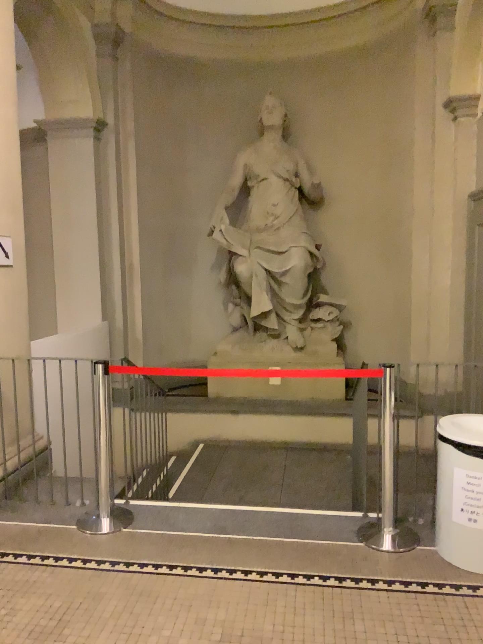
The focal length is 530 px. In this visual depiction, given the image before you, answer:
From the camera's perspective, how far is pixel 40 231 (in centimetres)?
437

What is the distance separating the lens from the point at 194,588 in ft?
8.56

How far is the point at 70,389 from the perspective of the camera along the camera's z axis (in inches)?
140

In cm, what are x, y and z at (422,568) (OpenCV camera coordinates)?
(94, 131, 275)

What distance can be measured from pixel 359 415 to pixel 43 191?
310 cm

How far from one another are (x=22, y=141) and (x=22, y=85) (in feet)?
1.50

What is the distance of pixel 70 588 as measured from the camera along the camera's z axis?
8.66ft

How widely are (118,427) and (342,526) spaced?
1.59 m

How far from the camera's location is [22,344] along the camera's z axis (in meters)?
4.05

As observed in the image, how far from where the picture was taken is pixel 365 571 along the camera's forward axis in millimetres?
2734

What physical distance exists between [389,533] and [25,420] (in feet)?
8.69

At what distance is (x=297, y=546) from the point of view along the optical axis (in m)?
3.01

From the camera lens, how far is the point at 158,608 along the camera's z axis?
8.16 ft

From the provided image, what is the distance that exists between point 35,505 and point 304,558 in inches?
70.4

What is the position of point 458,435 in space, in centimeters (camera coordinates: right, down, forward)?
(111, 62, 274)

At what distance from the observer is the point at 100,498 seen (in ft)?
11.1

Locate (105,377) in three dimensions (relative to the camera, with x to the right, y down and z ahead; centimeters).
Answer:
(-84, 39, 333)
